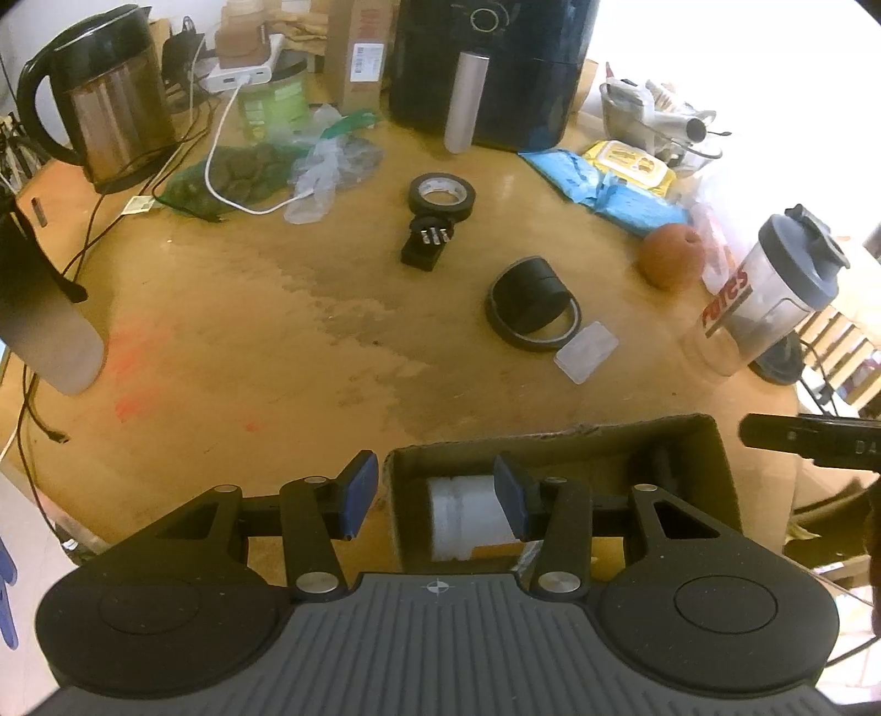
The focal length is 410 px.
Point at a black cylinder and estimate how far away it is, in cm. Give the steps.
Pixel: (531, 300)
Endpoints: (501, 318), (557, 276)
Apparent size = sqrt((557 - 501)^2 + (318 - 276)^2) = 70 px
Physical size ≈ 5.8 cm
Depth = focal length * physical size / apparent size = 410 * 5.8 / 70 = 34.0 cm
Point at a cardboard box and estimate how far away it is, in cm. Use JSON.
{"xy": [551, 437], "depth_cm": 23.4}
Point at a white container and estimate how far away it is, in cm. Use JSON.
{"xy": [468, 517], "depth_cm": 21.9}
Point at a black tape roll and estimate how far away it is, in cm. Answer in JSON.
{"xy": [440, 195], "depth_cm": 42.4}
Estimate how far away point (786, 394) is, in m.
0.367
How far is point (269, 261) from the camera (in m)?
0.363
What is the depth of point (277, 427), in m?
0.288
